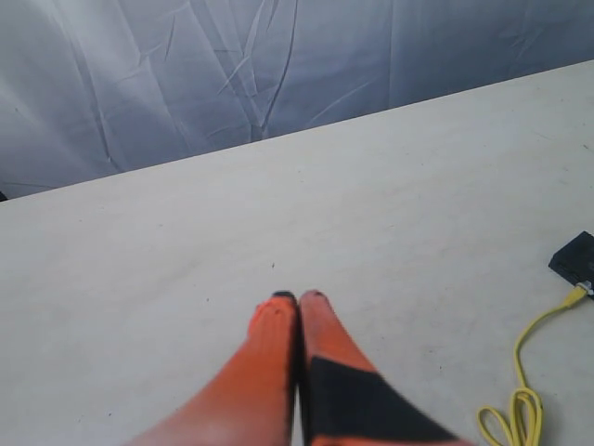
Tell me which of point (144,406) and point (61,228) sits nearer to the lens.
point (144,406)

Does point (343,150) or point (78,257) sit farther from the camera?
point (343,150)

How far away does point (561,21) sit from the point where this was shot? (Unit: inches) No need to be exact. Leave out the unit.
34

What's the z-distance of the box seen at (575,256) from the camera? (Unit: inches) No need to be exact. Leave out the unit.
19

